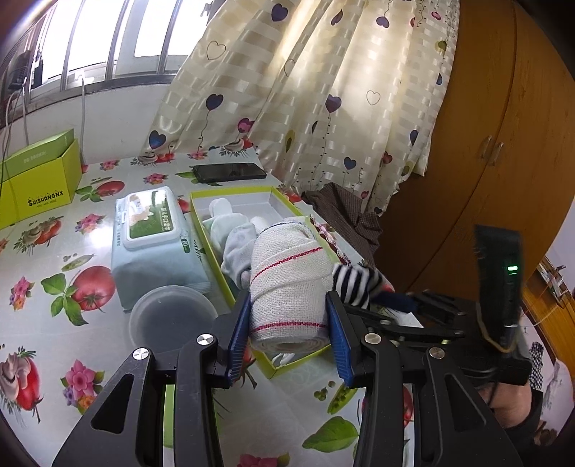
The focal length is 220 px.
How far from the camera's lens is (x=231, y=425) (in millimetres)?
130

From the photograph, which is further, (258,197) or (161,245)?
(258,197)

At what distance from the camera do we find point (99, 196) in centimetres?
30.4

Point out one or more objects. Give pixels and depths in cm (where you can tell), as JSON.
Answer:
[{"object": "green box", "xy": [230, 284]}, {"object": "rolled white cloth", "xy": [289, 287], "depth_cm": 10.3}]

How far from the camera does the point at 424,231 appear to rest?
2.670 ft

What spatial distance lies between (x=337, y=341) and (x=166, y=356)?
70 millimetres

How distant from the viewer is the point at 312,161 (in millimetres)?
748

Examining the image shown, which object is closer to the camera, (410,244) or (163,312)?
(163,312)

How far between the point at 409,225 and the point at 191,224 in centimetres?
88.6

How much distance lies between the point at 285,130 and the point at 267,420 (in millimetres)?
667

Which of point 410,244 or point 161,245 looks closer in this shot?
point 161,245

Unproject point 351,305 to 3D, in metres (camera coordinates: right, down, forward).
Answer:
(0.056, 0.055, 0.179)

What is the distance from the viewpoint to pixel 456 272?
0.71 m

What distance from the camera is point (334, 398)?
0.550 ft

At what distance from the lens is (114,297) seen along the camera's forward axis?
0.18 metres

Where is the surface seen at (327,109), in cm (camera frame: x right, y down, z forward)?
(13.8, -43.5, 62.9)

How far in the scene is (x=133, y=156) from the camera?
0.44 metres

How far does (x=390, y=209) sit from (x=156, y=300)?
3.250 ft
